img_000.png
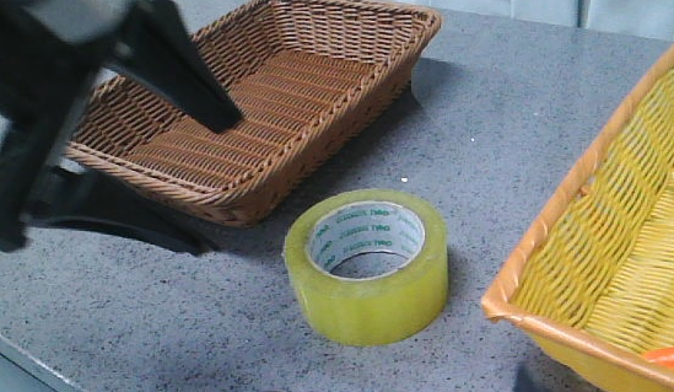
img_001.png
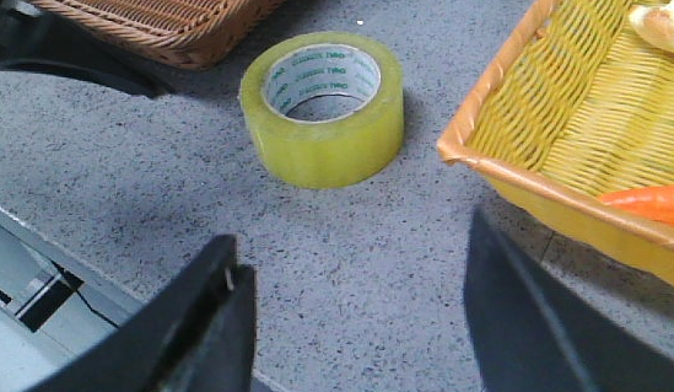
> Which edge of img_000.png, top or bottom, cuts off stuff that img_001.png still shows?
bottom
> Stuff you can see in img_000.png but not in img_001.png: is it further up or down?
up
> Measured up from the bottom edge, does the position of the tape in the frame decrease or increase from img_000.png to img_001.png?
increase
